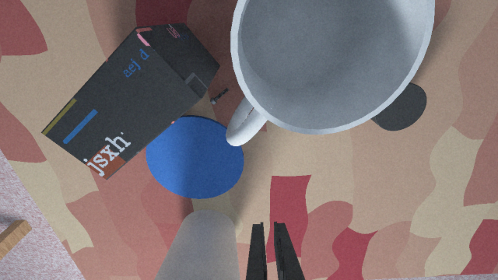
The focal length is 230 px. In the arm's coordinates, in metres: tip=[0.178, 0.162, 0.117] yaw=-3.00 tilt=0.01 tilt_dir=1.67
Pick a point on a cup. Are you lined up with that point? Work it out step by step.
Cup: pixel (202, 250)
Where the gripper would land: (260, 150)
Gap right in the image ≈ -0.054 m
Gap up in the image ≈ -0.064 m
Image right, in the arm's axes = (cos(yaw), sin(yaw)) = (cos(-3.00), sin(-3.00)) = (-0.990, -0.141)
Image up, in the arm's axes = (-sin(yaw), cos(yaw)) = (0.141, -0.990)
Move = gap right × image right + gap up × image up = -0.054 × (-0.990, -0.141) + (-0.064) × (0.141, -0.990) = (0.044, 0.071) m
Goal = tip + move = (0.178, 0.162) + (0.044, 0.071) = (0.222, 0.233) m
Distance to move = √(0.044² + 0.071²) = 0.084 m
Lined up (within 0.02 m)? 0.084 ≥ 0.02, so no
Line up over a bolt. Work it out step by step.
Bolt: pixel (218, 96)
Where the gripper would land: (260, 150)
Gap right in the image ≈ -0.033 m
Gap up in the image ≈ 0.054 m
Image right, in the arm's axes = (cos(yaw), sin(yaw)) = (cos(-3.00), sin(-3.00)) = (-0.990, -0.141)
Image up, in the arm's axes = (-sin(yaw), cos(yaw)) = (0.141, -0.990)
Move = gap right × image right + gap up × image up = -0.033 × (-0.990, -0.141) + 0.054 × (0.141, -0.990) = (0.040, -0.049) m
Goal = tip + move = (0.178, 0.162) + (0.040, -0.049) = (0.218, 0.113) m
Distance to move = √(0.040² + (-0.049)²) = 0.063 m
Lined up before moving (within 0.02 m)? 0.063 ≥ 0.02, so no
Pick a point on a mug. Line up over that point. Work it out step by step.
Mug: pixel (323, 62)
Where the gripper would land: (260, 150)
Gap right in the image ≈ 0.049 m
Gap up in the image ≈ 0.079 m
Image right, in the arm's axes = (cos(yaw), sin(yaw)) = (cos(-3.00), sin(-3.00)) = (-0.990, -0.141)
Image up, in the arm's axes = (-sin(yaw), cos(yaw)) = (0.141, -0.990)
Move = gap right × image right + gap up × image up = 0.049 × (-0.990, -0.141) + 0.079 × (0.141, -0.990) = (-0.037, -0.085) m
Goal = tip + move = (0.178, 0.162) + (-0.037, -0.085) = (0.141, 0.077) m
Distance to move = √((-0.037)² + (-0.085)²) = 0.093 m
Lined up before moving (within 0.02 m)? 0.093 ≥ 0.02, so no
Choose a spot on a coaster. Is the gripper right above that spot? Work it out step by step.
Coaster: pixel (195, 158)
Where the gripper would land: (260, 150)
Gap right in the image ≈ -0.060 m
Gap up in the image ≈ -0.003 m
Image right, in the arm's axes = (cos(yaw), sin(yaw)) = (cos(-3.00), sin(-3.00)) = (-0.990, -0.141)
Image up, in the arm's axes = (-sin(yaw), cos(yaw)) = (0.141, -0.990)
Move = gap right × image right + gap up × image up = -0.060 × (-0.990, -0.141) + (-0.003) × (0.141, -0.990) = (0.059, 0.011) m
Goal = tip + move = (0.178, 0.162) + (0.059, 0.011) = (0.237, 0.173) m
Distance to move = √(0.059² + 0.011²) = 0.060 m
Lined up (within 0.02 m)? 0.060 ≥ 0.02, so no
